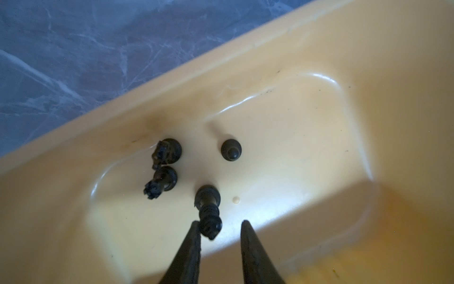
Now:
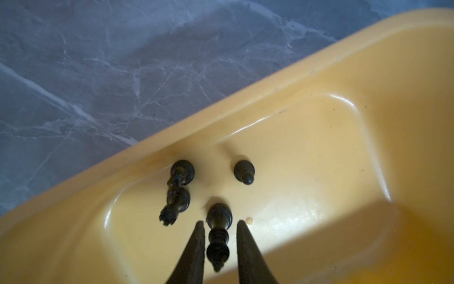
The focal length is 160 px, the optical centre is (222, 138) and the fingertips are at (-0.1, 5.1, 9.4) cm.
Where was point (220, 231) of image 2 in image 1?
[210, 207]
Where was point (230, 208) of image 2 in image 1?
[218, 188]
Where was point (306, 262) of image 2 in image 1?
[292, 241]
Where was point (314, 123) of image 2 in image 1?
[301, 104]
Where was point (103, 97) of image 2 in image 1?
[89, 74]
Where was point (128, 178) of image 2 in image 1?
[112, 155]
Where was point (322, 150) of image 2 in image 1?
[308, 130]
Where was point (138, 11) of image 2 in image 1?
out of view
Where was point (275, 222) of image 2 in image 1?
[262, 201]
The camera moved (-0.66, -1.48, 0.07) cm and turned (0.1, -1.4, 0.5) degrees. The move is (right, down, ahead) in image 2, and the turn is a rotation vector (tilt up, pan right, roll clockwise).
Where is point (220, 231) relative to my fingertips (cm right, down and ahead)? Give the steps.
Match in image 1: (210, 207)
Lens distortion: small
Without the rotation = (210, 207) rotated by (-0.1, 1.4, -0.5) degrees = (215, 207)
Shift in y = 207 - 231 = -24 px
Pixels from centre = 207 - 138 = 69 px
Depth = (focal length · move down - pixels from centre · move ahead) / shift = (160 · (-1.48) - 69 · 0.07) / (-24) = (-236.8 - 4.83) / (-24) = -241.63 / (-24) = 10.1 cm
Right of the camera ≈ -0.1 cm
Down from the camera ≈ 5.5 cm
From the fingertips = (right, down, depth) - fingertips = (-0.1, 5.5, 10.1) - (-0.1, 5.1, 9.4) = (0.0, 0.4, 0.7) cm
Would the fingertips close on that exact spot? yes
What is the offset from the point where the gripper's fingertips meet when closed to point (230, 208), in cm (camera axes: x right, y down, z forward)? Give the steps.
Match in image 1: (218, 188)
Lens distortion: small
Without the rotation = (218, 188) rotated by (-0.1, 1.4, -0.5) degrees = (222, 188)
Shift in y = 188 - 208 = -20 px
Pixels from centre = 188 - 138 = 50 px
Depth = (focal length · move down - pixels from centre · move ahead) / shift = (160 · (-1.48) - 50 · 0.07) / (-20) = (-236.8 - 3.5) / (-20) = -240.3 / (-20) = 12.0 cm
Right of the camera ≈ 0.7 cm
Down from the camera ≈ 4.9 cm
From the fingertips = (right, down, depth) - fingertips = (0.7, 4.9, 12.0) - (-0.1, 5.1, 9.4) = (0.8, -0.2, 2.6) cm
Would the fingertips close on that exact spot? no
